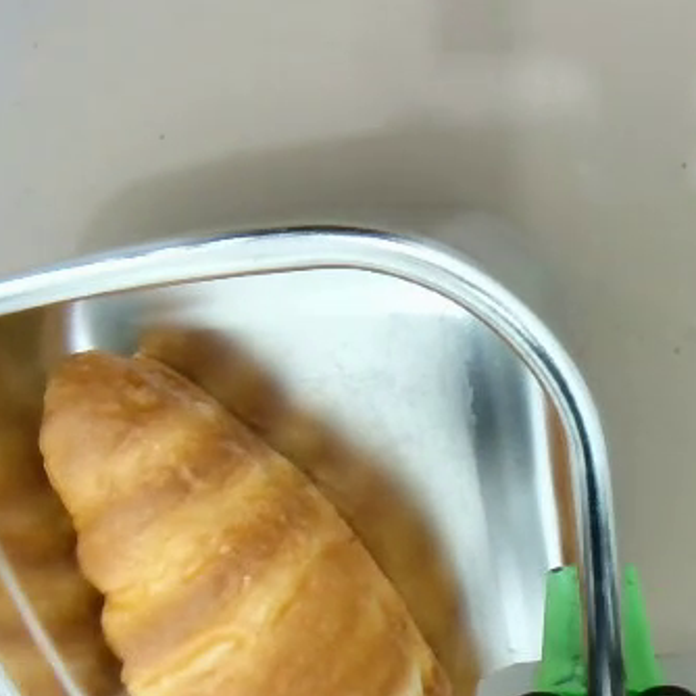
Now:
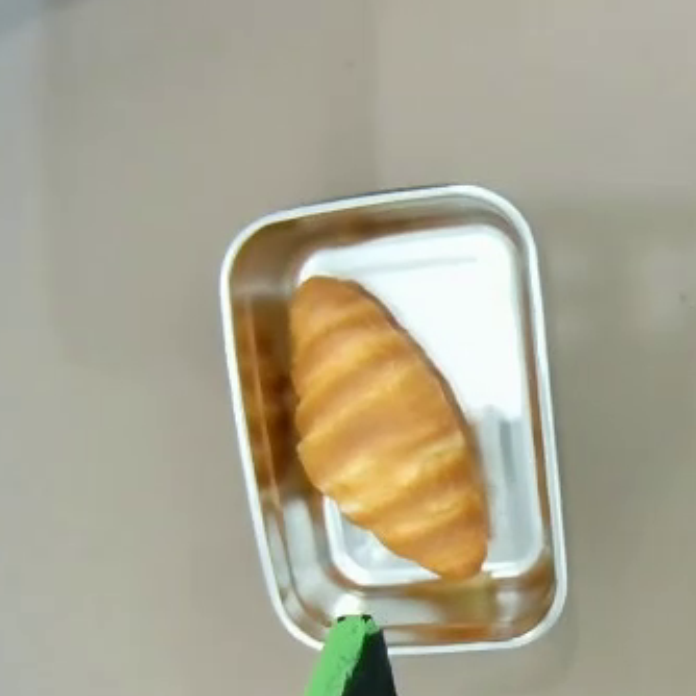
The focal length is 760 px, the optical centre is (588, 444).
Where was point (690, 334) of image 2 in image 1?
out of view
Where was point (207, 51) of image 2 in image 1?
out of view
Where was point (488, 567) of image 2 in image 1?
out of view
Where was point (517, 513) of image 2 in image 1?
out of view
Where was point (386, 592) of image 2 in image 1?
out of view
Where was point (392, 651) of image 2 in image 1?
out of view
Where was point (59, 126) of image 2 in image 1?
out of view
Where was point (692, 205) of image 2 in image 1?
out of view
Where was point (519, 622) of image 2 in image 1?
out of view
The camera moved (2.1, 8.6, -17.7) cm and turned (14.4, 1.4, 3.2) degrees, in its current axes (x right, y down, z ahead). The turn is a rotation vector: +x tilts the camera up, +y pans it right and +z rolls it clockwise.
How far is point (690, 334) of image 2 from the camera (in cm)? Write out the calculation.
Same point in image 1: out of view, so can't triangulate
Depth: about 33.0 cm
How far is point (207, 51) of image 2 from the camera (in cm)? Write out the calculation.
Same point in image 1: out of view, so can't triangulate
Depth: about 30.0 cm
